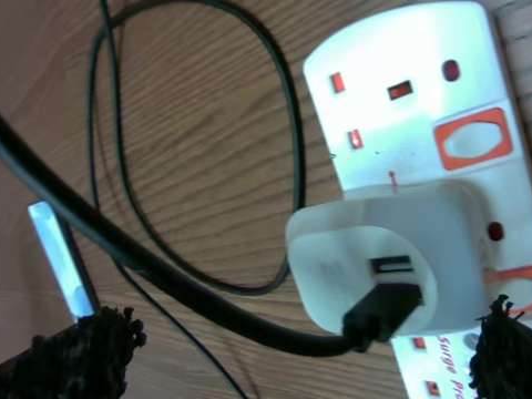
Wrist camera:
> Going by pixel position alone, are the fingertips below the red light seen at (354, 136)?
Yes.
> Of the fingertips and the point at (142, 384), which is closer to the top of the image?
The fingertips are closer to the top edge than the point at (142, 384).
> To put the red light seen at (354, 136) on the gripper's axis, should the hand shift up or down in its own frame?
Shift up.
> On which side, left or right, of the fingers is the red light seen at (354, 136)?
Easy: right.
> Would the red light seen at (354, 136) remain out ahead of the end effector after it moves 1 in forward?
Yes
